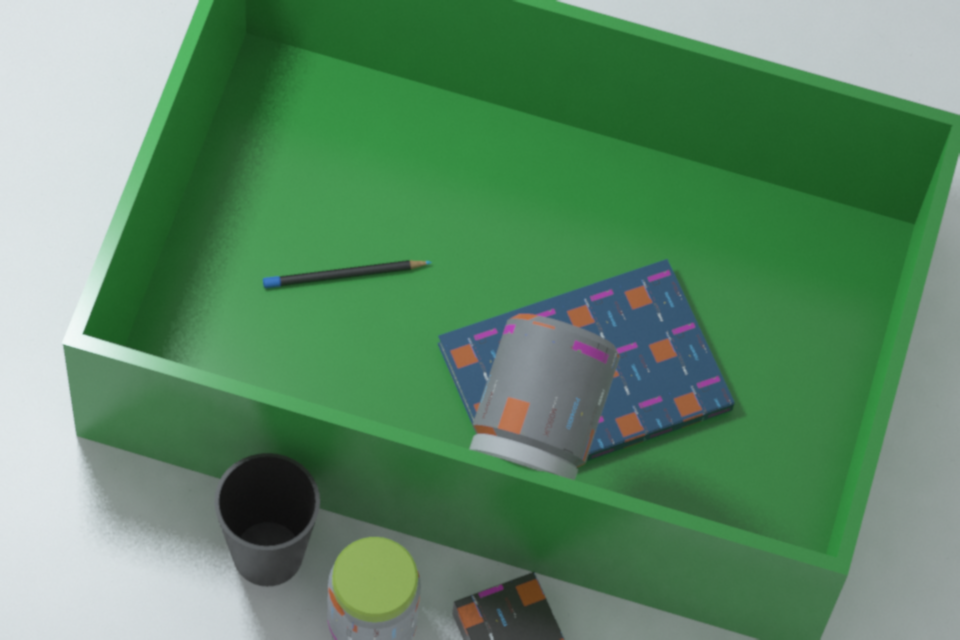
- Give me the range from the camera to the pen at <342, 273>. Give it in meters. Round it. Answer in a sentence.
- Relative to the camera, the pen at <342, 273> sits at a depth of 2.6m.
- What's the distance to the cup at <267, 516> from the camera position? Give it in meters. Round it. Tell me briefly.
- The depth at the cup at <267, 516> is 2.5m.
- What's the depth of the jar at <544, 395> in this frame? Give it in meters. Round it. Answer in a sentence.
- The distance between the camera and the jar at <544, 395> comes out to 2.3m.
